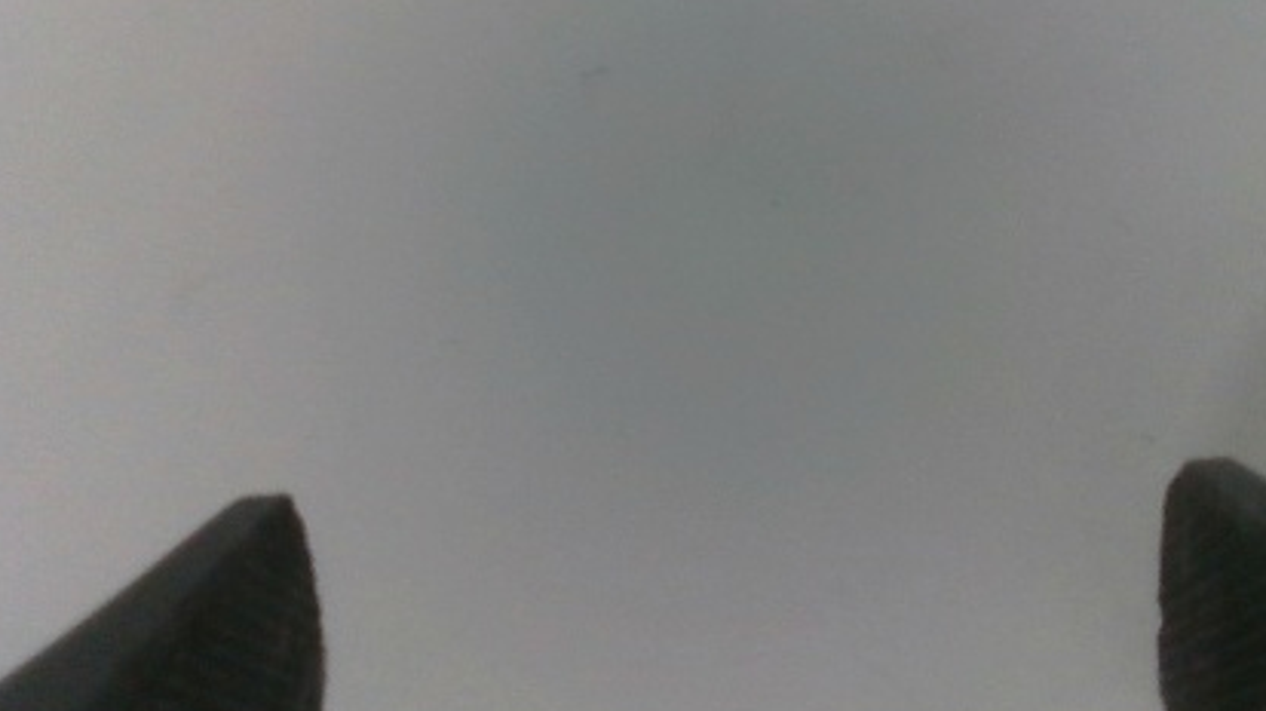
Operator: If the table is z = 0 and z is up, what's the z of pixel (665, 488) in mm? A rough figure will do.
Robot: around 0 mm
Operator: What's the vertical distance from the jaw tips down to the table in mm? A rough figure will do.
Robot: around 300 mm
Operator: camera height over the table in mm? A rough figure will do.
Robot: around 422 mm
